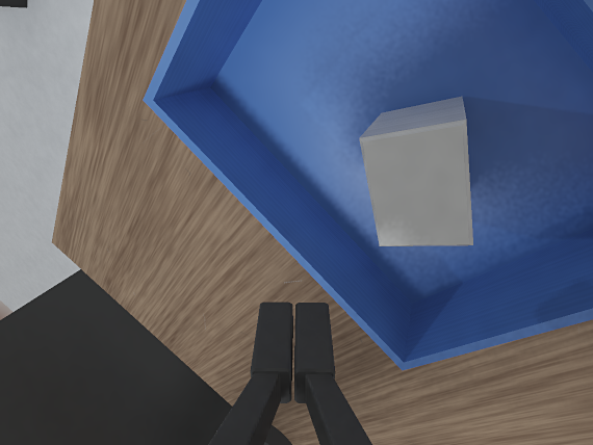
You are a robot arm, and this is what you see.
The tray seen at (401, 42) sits 13 cm from the camera.
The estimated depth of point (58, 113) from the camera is 164 cm.
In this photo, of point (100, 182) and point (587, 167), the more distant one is point (100, 182).
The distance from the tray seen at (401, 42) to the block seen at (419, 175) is 6 cm.
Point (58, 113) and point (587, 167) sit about 211 cm from each other.
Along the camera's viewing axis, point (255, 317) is 26 cm out.
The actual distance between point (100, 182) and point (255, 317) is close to 17 cm.
